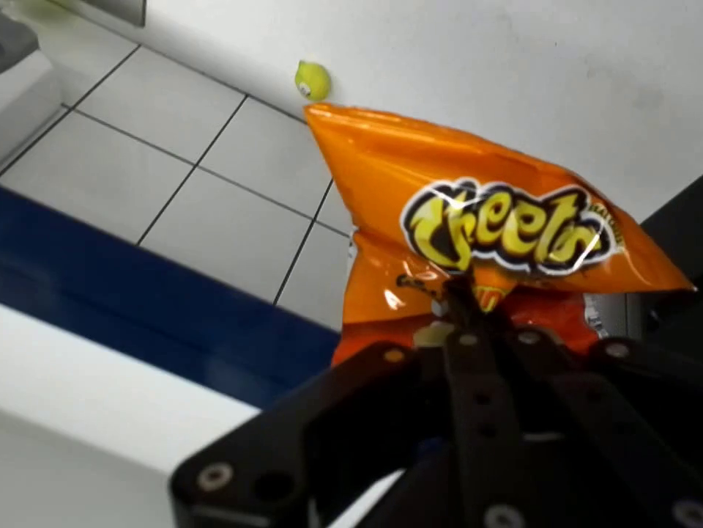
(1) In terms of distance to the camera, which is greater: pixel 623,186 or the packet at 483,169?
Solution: Probably pixel 623,186.
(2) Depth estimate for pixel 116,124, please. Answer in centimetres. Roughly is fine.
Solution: Somewhere near 85 cm.
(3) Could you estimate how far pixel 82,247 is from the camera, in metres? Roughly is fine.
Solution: 0.35 m from the camera.
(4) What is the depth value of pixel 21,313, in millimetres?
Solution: I'd say 319 mm.
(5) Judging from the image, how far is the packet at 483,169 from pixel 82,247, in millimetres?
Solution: 295 mm or so.
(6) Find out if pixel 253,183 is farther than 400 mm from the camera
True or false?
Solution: true
